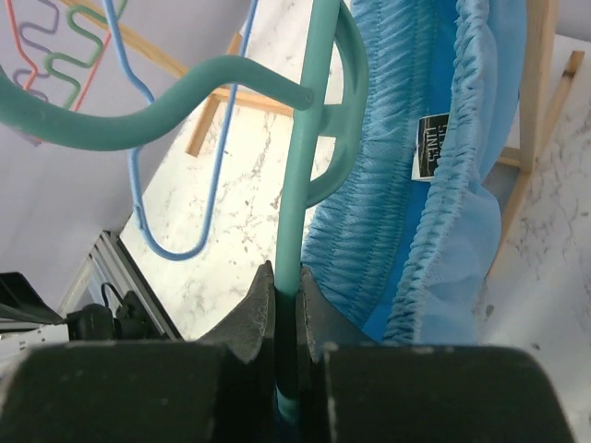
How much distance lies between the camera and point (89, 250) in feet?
3.025

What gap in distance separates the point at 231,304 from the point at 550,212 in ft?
1.594

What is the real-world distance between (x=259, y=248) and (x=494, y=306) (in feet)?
1.190

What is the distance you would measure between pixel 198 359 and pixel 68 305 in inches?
42.72

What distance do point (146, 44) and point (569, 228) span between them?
0.668 meters

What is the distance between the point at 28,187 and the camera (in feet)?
2.444

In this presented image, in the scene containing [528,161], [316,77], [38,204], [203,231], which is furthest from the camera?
[38,204]

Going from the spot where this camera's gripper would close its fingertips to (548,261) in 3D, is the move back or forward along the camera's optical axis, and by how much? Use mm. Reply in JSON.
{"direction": "forward", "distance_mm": 247}

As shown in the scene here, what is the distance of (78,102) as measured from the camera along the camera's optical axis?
2.342 feet

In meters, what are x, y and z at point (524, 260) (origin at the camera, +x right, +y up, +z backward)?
(0.263, -0.044, -0.409)

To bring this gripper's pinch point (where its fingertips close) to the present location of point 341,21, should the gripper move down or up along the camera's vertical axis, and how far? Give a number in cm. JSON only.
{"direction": "up", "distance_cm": 8.3}

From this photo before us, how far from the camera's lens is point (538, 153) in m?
0.413

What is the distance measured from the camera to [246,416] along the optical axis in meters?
0.051

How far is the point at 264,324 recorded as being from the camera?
0.282ft

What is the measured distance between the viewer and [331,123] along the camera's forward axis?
0.118 meters

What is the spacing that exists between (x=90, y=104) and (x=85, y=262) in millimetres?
412

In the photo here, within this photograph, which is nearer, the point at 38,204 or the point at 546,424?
the point at 546,424

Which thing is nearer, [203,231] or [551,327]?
[551,327]

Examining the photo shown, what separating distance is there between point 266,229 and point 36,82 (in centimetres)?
50.4

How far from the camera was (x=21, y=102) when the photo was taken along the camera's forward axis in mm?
65

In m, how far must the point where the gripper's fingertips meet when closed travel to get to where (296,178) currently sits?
0.054

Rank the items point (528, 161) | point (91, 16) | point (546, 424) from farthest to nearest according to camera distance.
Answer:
point (91, 16), point (528, 161), point (546, 424)

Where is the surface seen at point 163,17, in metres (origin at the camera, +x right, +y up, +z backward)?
(-0.265, 0.420, -0.731)

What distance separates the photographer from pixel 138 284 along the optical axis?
78.5cm

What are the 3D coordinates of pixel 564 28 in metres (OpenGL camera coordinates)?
(0.327, 0.234, -0.432)

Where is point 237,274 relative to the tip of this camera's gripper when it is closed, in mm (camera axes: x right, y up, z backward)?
(-97, -71, -489)

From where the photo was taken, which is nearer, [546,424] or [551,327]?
[546,424]
